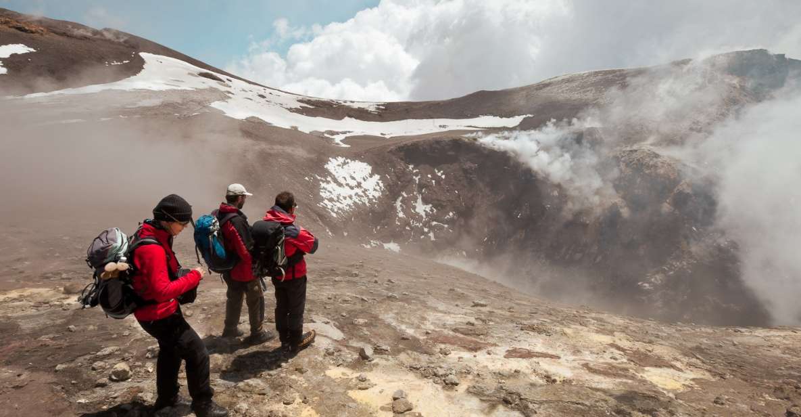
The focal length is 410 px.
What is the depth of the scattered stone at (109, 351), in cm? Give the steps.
Endpoints: (95, 355), (119, 347)
Actual span ≈ 32.9 cm
Span in the image = √((119 − 95)² + (355 − 347)²) = 25 px
Depth = focal length × actual span / span in the image = 410 × 32.9 / 25 = 539.6 cm
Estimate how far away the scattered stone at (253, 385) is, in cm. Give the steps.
Endpoints: (236, 384), (269, 390)
Actual span ≈ 39.2 cm
Span in the image = √((269 − 236)² + (390 − 384)²) = 34 px
Depth = focal length × actual span / span in the image = 410 × 39.2 / 34 = 472.7 cm
